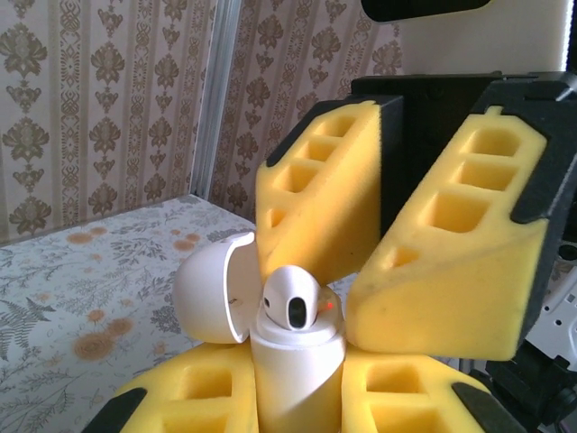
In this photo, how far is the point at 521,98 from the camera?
0.290ft

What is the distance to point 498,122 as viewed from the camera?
85mm

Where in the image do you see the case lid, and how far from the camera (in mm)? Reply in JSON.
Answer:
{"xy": [212, 289], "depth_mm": 68}

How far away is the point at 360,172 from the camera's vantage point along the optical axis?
107mm

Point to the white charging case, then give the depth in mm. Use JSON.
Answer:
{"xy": [296, 370], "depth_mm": 67}

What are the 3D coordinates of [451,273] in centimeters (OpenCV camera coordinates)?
(2.9, 1.0, 6.3)

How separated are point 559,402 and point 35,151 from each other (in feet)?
2.668

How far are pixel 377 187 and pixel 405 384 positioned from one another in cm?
6.6

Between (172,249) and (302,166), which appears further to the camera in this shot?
(172,249)

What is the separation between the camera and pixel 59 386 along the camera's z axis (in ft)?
1.231

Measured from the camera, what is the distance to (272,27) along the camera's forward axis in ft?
2.597

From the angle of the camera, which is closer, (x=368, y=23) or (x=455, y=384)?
(x=455, y=384)

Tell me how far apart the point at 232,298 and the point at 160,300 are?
509 millimetres

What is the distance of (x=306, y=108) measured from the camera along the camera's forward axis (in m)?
0.804

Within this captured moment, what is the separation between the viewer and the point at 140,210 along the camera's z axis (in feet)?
2.563

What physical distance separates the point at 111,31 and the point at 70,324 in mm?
500

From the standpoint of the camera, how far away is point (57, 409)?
35.3cm

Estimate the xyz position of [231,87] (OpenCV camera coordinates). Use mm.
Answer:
(-151, -326, 879)

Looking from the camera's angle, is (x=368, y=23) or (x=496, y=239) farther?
(x=368, y=23)
